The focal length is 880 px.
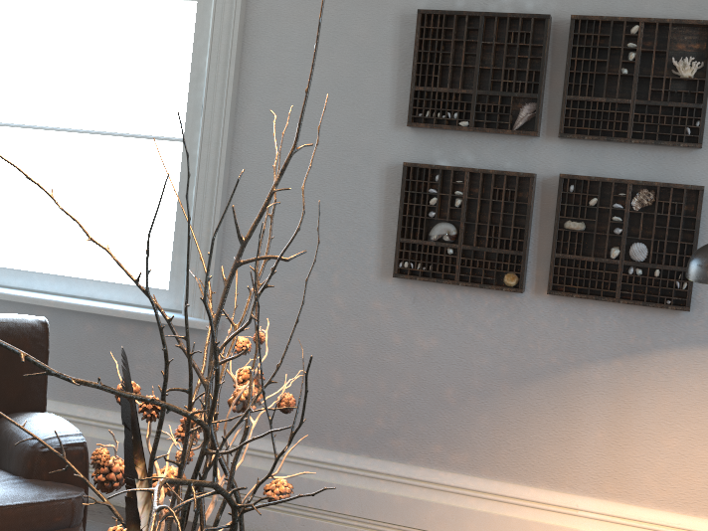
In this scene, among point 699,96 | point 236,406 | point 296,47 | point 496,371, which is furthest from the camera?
point 296,47

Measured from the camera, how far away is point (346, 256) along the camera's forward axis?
3270 millimetres

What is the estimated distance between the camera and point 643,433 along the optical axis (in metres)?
2.96

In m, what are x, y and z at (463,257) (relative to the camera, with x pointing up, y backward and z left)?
(0.03, -3.10, -0.39)

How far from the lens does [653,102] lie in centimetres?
286

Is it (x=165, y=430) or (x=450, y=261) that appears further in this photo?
(x=165, y=430)

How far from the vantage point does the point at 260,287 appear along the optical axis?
1088 mm

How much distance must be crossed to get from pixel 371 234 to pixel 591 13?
1094 millimetres

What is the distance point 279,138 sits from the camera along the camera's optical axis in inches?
132

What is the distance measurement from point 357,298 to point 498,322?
528 millimetres

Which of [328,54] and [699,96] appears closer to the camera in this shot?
[699,96]

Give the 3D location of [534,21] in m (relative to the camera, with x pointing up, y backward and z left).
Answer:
(0.84, -2.99, -0.62)

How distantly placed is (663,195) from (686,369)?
0.59 m

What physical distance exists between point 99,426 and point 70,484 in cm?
119

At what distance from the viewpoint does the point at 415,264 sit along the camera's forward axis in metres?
3.13

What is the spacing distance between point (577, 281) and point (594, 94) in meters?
0.64

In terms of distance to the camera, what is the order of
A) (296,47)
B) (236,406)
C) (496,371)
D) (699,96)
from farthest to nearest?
(296,47) > (496,371) > (699,96) > (236,406)

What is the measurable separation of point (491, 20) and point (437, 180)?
59 centimetres

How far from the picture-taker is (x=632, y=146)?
2946 mm

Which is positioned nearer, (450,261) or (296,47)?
(450,261)

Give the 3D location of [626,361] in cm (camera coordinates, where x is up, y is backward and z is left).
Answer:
(-33, -297, -93)

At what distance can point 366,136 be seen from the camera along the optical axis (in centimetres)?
324

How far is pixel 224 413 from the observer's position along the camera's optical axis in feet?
11.3
